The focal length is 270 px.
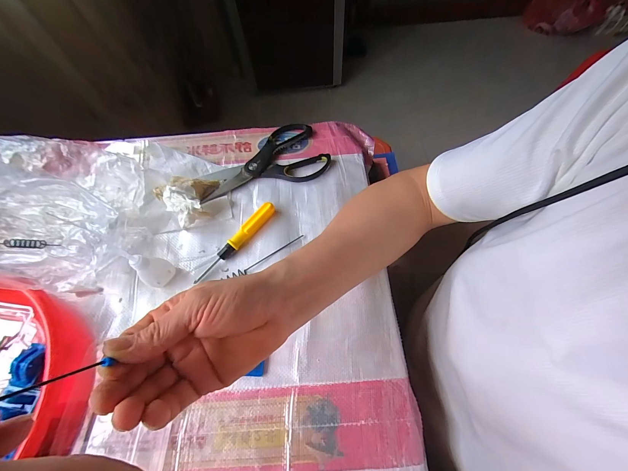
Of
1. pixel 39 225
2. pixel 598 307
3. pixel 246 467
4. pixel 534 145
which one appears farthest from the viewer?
pixel 39 225

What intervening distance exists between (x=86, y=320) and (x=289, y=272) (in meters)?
0.293

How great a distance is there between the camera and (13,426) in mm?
110

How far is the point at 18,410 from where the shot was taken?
0.290 metres

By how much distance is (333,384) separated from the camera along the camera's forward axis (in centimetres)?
29.1

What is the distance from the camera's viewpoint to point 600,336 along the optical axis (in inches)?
6.62

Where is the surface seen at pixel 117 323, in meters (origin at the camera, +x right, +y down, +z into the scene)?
(-0.245, 0.109, 0.337)

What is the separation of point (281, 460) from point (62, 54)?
120.1 cm

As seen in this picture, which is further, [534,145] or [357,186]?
[357,186]

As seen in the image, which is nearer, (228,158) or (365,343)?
(365,343)

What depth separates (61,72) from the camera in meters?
0.862

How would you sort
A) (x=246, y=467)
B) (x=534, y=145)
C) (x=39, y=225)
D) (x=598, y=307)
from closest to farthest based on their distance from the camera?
1. (x=598, y=307)
2. (x=534, y=145)
3. (x=246, y=467)
4. (x=39, y=225)

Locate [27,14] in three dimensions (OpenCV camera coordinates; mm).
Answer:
(-753, -581, 710)

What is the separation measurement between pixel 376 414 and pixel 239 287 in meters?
0.203

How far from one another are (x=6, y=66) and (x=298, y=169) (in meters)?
1.022

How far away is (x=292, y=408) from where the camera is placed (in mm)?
284

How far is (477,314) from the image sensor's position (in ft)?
0.869

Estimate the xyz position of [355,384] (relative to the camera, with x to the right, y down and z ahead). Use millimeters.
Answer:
(44, 160, 290)

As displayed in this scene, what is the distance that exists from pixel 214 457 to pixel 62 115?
125.6 centimetres

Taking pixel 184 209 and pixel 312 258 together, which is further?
pixel 184 209

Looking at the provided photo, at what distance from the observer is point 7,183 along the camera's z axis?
0.399 m

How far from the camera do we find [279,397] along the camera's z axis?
0.291m

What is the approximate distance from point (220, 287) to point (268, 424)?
17.9 centimetres
